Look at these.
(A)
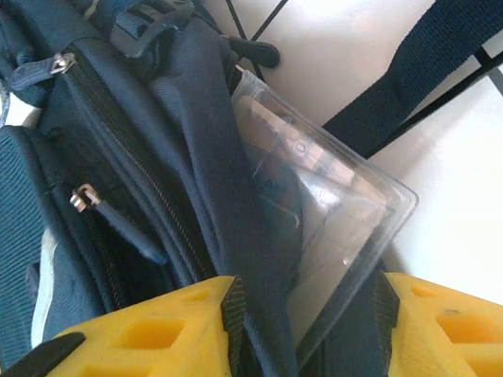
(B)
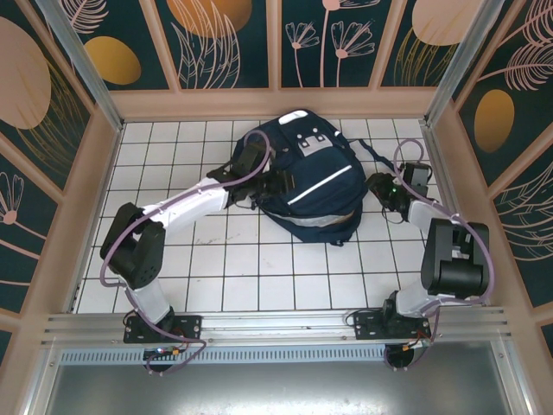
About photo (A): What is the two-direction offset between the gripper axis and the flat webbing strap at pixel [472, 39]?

5.5 cm to the right / 5.2 cm up.

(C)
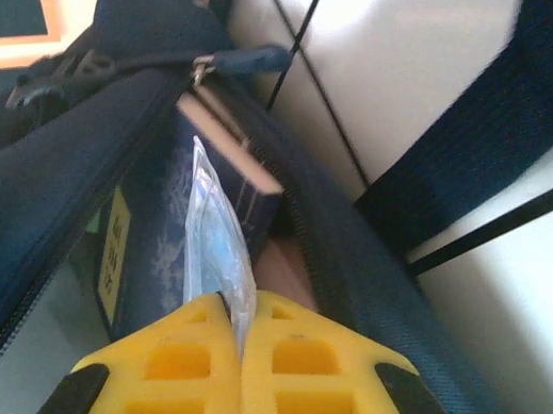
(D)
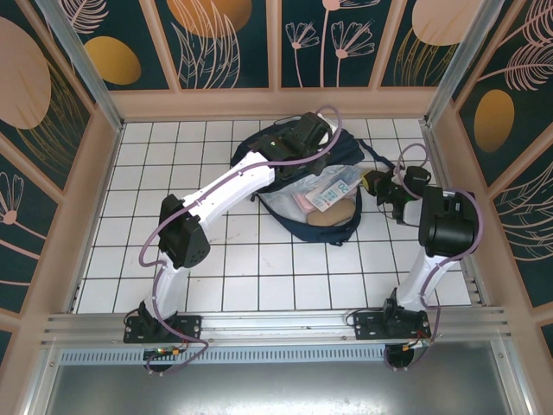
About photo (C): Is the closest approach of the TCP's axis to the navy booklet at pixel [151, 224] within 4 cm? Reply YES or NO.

NO.

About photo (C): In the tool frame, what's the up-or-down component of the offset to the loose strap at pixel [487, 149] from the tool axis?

3.2 cm up.

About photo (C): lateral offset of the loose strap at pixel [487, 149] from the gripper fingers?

5.8 cm to the right.

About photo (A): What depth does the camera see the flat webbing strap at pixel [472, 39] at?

Approximately 12.4 cm.

